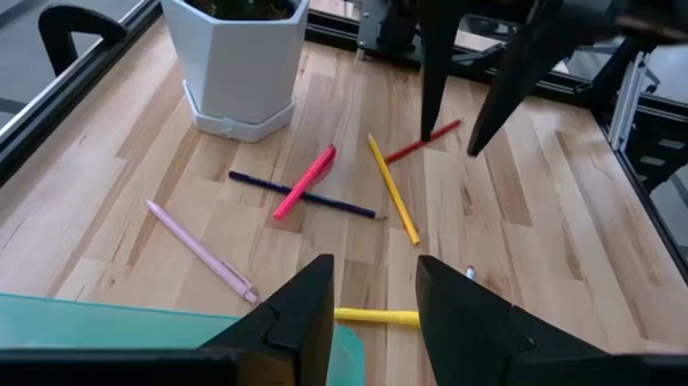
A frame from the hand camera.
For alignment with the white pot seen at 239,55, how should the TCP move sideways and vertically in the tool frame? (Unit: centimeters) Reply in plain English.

Roughly 11.4 centimeters to the left and 6.5 centimeters up.

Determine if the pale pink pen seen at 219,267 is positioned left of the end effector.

Yes.

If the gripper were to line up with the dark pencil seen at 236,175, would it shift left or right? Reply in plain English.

I'd say left.

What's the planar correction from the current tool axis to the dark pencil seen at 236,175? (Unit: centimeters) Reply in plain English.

The alignment correction needed for the dark pencil seen at 236,175 in the end effector's frame is 12.7 centimeters to the left and 5.3 centimeters down.

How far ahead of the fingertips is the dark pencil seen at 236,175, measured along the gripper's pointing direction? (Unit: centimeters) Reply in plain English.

Roughly 29.9 centimeters ahead of the tips.

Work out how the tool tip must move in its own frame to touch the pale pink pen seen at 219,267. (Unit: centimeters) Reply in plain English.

The hand-frame displacement from the fingertips to the pale pink pen seen at 219,267 is 12.1 centimeters to the left, 11.0 centimeters down and 20.3 centimeters forward.

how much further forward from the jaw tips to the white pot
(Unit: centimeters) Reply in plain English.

About 29.9 centimeters, forward only.

